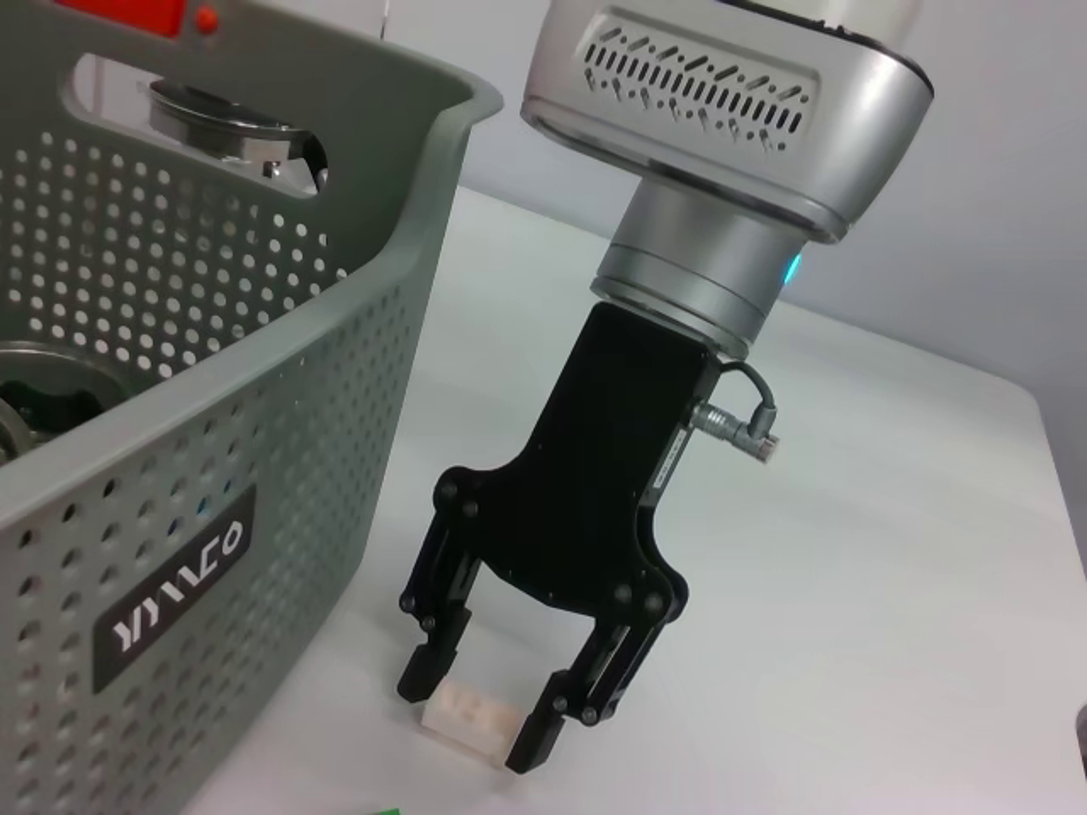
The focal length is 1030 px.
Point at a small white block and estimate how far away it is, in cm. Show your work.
Pixel: (459, 713)
Edges: (460, 742), (483, 696)
Size in the image = √((483 - 460)² + (742 - 696)²) = 51 px
Physical size ≈ 1.9 cm
Depth = focal length × physical size / size in the image = 1030 × 1.9 / 51 = 38.4 cm
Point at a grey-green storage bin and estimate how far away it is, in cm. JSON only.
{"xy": [197, 518], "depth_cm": 23.0}
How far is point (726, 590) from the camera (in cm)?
46.3
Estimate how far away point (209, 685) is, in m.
0.27
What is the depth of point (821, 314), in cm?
82.3
